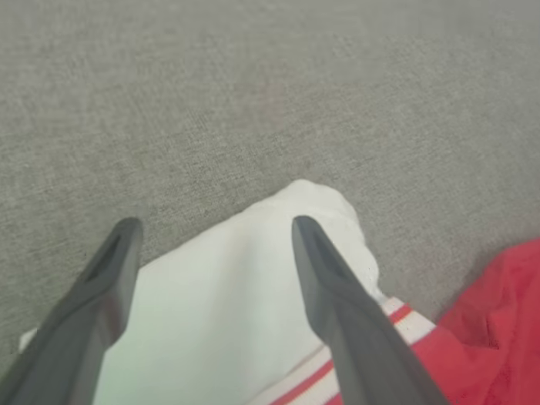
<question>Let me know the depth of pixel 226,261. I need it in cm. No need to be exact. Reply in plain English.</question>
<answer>Seen from the camera, pixel 226,261 lies at a depth of 15 centimeters.</answer>
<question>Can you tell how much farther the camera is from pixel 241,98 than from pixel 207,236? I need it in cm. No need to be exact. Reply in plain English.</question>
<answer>Along the depth axis, pixel 241,98 lies beyond pixel 207,236 by 5 centimeters.</answer>
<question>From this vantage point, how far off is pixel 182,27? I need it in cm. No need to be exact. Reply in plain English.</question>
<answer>The estimated depth of pixel 182,27 from the camera is 21 centimeters.</answer>
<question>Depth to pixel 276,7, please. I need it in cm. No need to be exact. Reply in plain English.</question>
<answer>Looking through the camera, pixel 276,7 is about 24 centimeters away.</answer>
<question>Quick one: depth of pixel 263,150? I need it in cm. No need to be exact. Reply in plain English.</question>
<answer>The distance between the lens and pixel 263,150 is 19 centimeters.</answer>
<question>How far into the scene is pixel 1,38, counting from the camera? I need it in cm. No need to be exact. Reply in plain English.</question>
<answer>The range from the camera to pixel 1,38 is 17 centimeters.</answer>
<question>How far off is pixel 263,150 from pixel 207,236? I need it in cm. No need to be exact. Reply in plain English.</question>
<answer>Between pixel 207,236 and pixel 263,150, the distance is 6 centimeters.</answer>
